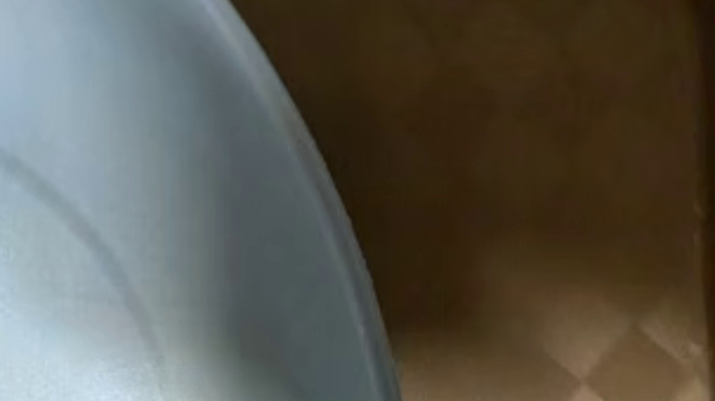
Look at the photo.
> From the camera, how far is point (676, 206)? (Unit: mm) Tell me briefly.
Point (676, 206) sits about 120 millimetres away.
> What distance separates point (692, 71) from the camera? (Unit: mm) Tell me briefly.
120 millimetres, roughly.
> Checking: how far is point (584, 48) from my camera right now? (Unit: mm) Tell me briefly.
Depth: 121 millimetres.
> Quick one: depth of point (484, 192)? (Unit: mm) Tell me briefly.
It's roughly 123 millimetres from the lens.
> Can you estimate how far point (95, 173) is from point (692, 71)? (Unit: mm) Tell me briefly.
About 92 millimetres apart.
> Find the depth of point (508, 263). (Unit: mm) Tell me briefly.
Estimated at 122 millimetres.
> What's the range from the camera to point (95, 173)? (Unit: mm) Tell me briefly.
113 millimetres, roughly.
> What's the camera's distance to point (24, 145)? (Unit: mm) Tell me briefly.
Around 115 millimetres.
